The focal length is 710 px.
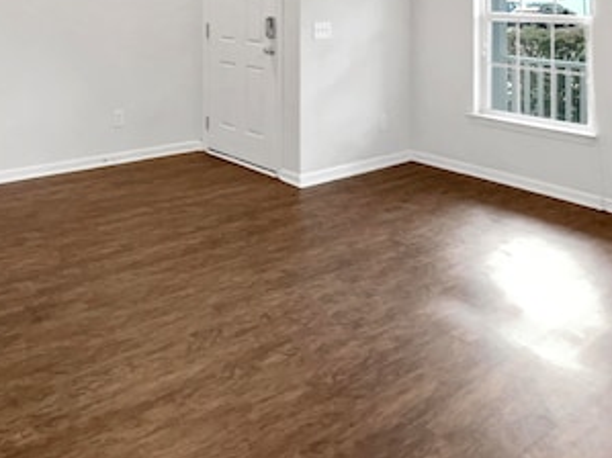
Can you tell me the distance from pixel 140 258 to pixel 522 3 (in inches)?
129

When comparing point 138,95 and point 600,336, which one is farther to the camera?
point 138,95

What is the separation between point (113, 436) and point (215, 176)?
3246 millimetres

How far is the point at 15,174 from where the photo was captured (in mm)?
5222

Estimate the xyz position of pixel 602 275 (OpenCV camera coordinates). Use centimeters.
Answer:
(148, 21, 369)

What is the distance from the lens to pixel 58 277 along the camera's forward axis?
11.7ft

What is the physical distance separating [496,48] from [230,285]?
304 cm

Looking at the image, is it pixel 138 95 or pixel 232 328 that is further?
pixel 138 95

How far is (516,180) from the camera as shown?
5224 mm

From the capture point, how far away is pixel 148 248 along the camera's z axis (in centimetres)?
395

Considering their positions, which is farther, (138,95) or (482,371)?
(138,95)

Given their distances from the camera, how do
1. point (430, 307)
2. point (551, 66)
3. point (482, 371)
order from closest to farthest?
point (482, 371) < point (430, 307) < point (551, 66)

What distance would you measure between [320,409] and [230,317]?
77 centimetres

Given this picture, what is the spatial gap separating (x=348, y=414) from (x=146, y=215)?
2.41 meters

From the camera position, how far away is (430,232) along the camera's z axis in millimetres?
4272

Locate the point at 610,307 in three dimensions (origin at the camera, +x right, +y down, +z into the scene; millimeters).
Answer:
(1359, 337, 3316)

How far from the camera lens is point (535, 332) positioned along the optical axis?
3070mm

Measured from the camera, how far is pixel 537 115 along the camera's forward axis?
17.0 feet

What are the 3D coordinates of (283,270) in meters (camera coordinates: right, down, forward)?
(-0.12, 0.20, 3.66)

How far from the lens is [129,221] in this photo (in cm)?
437

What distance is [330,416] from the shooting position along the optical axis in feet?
8.13

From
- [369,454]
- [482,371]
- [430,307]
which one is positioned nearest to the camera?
[369,454]

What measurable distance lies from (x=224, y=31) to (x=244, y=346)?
3.51 meters
